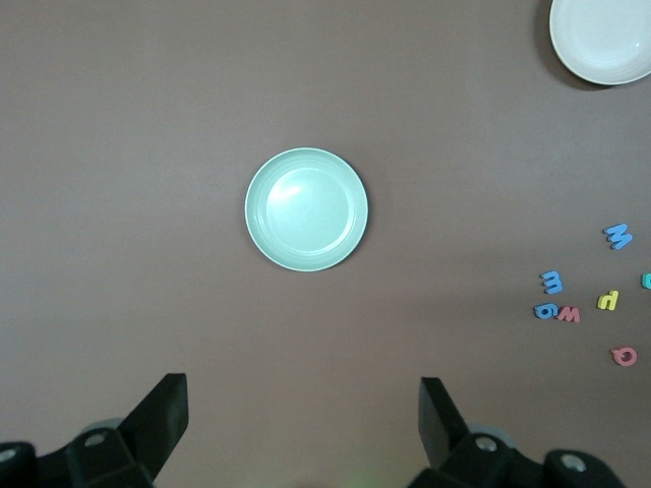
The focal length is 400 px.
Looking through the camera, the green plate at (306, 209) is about 65.8 centimeters away.
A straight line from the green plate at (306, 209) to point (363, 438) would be 41.9 centimeters long.
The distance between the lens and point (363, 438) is 70.3 centimeters.
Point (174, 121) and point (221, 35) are 16.0 centimeters apart.
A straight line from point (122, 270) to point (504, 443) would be 71.2 centimeters long.
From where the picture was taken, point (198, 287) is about 68.5 centimeters away.
